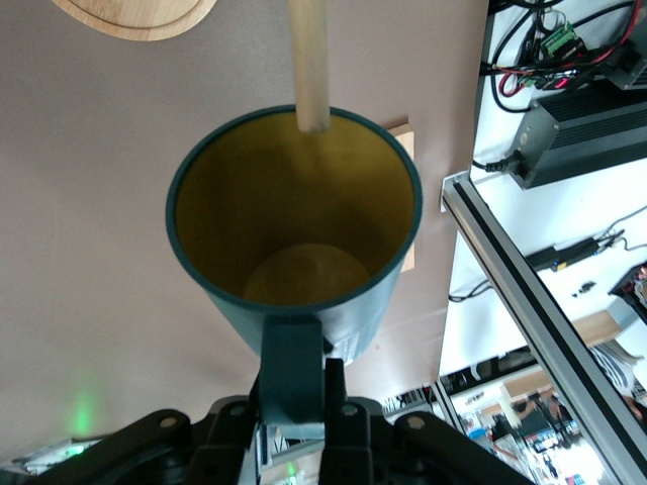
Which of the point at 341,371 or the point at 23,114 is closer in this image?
the point at 341,371

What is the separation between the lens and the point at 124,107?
34.9 centimetres

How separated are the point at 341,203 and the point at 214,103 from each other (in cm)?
24.8

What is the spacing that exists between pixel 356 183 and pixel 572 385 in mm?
372

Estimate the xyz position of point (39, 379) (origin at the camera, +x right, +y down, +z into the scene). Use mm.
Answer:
(-502, 232, 679)

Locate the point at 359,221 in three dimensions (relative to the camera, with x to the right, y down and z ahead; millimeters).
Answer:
(16, -12, 190)

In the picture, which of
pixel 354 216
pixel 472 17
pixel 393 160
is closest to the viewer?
pixel 393 160

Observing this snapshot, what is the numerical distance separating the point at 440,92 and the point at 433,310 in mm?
641

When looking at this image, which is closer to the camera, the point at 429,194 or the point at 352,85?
the point at 352,85

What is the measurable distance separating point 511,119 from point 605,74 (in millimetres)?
110

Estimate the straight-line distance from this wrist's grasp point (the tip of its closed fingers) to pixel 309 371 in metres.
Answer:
0.057

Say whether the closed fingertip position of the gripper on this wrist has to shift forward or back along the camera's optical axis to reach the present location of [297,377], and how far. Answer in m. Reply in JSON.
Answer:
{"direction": "back", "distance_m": 0.051}

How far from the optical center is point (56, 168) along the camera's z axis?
376 millimetres

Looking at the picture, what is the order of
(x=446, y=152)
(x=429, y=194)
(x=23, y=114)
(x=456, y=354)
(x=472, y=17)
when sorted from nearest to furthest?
(x=23, y=114) < (x=472, y=17) < (x=446, y=152) < (x=429, y=194) < (x=456, y=354)

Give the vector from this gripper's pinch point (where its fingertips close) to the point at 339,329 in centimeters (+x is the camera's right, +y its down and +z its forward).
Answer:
(1.5, -3.4, -3.2)

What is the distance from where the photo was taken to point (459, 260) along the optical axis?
0.792m

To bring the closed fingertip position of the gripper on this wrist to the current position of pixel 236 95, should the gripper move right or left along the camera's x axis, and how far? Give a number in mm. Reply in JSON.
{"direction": "left", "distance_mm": 76}

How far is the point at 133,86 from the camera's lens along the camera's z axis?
337 mm

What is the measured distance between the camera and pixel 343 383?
0.138 meters

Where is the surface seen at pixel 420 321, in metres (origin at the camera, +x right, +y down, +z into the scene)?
(0.239, 0.192, 1.004)

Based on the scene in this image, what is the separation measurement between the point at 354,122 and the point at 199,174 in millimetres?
60

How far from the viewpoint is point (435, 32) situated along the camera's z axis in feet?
1.250

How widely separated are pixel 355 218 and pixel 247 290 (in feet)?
0.215

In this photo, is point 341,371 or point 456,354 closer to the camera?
point 341,371

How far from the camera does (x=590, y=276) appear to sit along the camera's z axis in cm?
113.9

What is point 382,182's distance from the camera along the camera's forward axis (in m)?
0.158

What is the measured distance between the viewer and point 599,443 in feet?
1.236
